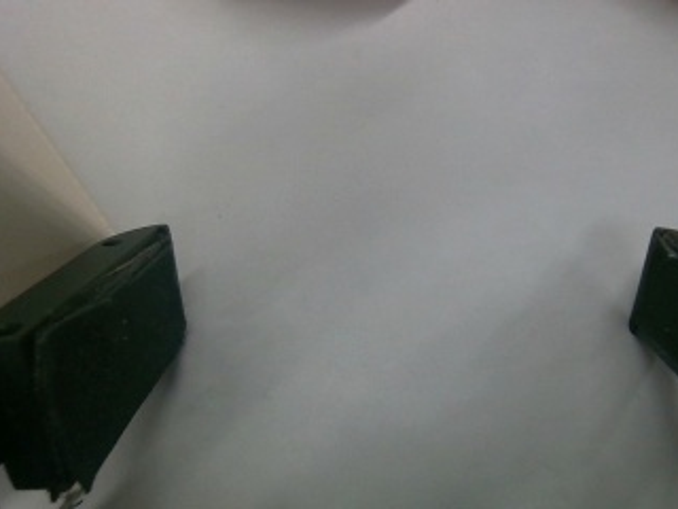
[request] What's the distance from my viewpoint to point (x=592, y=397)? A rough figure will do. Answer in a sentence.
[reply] The depth is 86 millimeters.
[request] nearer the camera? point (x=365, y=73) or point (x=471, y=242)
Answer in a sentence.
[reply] Point (x=471, y=242) sits closer.
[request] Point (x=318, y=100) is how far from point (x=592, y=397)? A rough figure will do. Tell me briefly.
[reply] Roughly 93 millimeters.
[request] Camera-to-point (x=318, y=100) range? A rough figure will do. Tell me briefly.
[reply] 118 millimeters or so.
